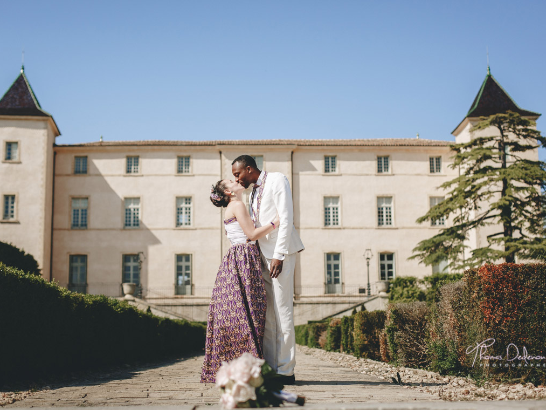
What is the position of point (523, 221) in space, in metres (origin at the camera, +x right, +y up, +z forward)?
(9.56, -0.63, 22.86)

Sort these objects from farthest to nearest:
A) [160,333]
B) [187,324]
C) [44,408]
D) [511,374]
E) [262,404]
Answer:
[187,324] → [160,333] → [511,374] → [44,408] → [262,404]

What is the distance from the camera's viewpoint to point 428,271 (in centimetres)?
3380

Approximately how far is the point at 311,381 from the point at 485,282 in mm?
1890

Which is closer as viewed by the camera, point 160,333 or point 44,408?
point 44,408

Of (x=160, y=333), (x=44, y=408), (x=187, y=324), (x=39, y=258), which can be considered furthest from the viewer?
(x=39, y=258)

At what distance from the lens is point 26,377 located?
251 inches

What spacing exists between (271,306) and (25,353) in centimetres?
305

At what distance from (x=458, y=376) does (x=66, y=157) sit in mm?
31543

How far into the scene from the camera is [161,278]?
33.3m

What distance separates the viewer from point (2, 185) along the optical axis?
104ft

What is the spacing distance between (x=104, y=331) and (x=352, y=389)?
5139mm

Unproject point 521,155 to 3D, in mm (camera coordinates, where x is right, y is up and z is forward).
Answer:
(13778, 2735, 33164)

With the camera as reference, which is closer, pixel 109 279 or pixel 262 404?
pixel 262 404

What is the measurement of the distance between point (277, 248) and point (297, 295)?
28675 mm

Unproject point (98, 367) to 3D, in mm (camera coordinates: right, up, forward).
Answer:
(-2584, -2404, 8788)

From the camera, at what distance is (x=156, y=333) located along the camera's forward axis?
1230cm

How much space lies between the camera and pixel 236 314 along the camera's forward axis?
4.75 metres

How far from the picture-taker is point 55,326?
7.17m

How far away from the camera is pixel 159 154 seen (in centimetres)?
3444

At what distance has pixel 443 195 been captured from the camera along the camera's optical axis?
1372 inches

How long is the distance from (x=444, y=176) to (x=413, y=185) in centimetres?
186

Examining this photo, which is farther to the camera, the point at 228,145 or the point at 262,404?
the point at 228,145
